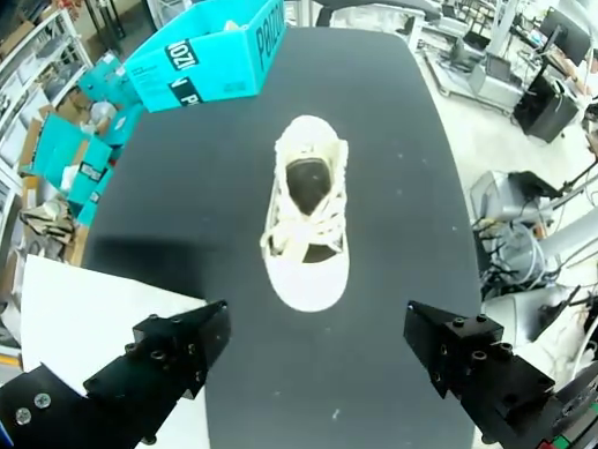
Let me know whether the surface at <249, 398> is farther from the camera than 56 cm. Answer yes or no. No.
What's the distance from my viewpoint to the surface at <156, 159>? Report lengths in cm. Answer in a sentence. Measured from the camera, the surface at <156, 159> is 40.1 cm away.
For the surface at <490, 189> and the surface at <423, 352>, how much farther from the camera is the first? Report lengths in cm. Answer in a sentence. The range offset of the surface at <490, 189> beyond the surface at <423, 352> is 75.6 cm.
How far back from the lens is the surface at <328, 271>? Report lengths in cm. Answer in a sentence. As far as I can tell, the surface at <328, 271> is 25.0 cm from the camera.
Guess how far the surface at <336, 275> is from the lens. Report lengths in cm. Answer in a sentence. From where the picture was taken, the surface at <336, 275> is about 25.5 cm away.
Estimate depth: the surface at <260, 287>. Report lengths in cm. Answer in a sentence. The surface at <260, 287> sits 29.8 cm from the camera.
